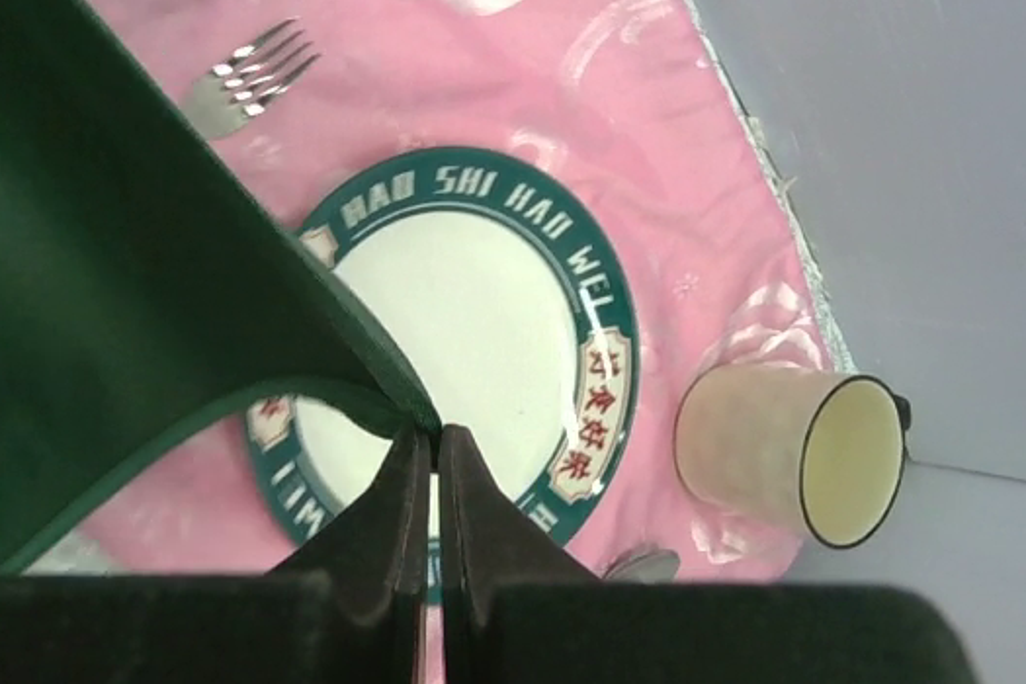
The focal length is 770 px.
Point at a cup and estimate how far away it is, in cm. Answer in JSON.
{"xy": [792, 448], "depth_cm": 37.0}
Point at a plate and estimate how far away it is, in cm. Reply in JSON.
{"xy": [485, 268], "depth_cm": 35.2}
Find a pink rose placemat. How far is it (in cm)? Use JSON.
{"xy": [497, 8], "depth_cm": 34.3}
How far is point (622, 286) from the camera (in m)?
0.383
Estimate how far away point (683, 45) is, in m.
0.384
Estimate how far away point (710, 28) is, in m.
0.448
